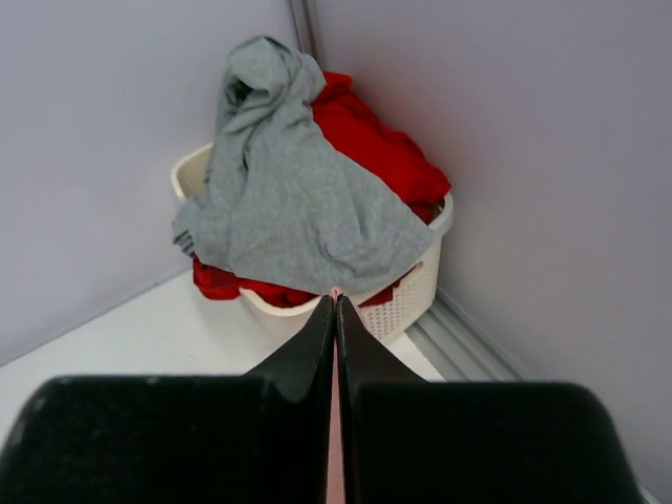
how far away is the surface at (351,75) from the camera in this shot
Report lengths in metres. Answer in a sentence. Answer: Its depth is about 0.574 m.
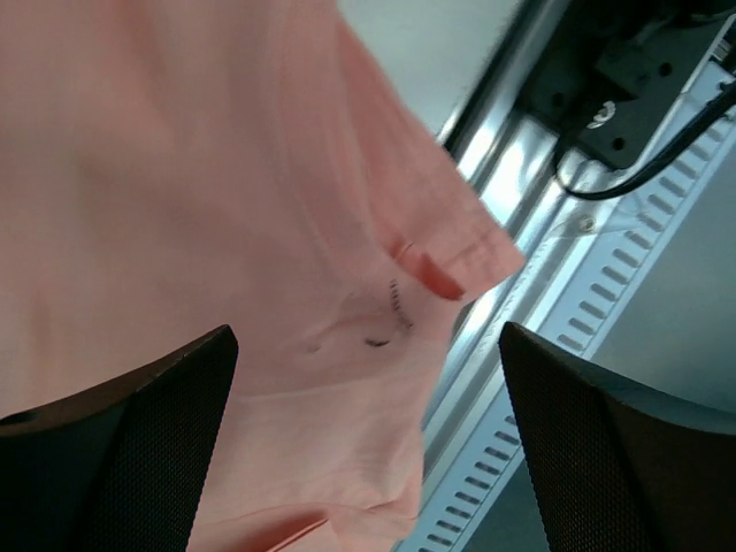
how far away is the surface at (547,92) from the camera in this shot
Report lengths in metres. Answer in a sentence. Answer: Its depth is about 0.210 m.
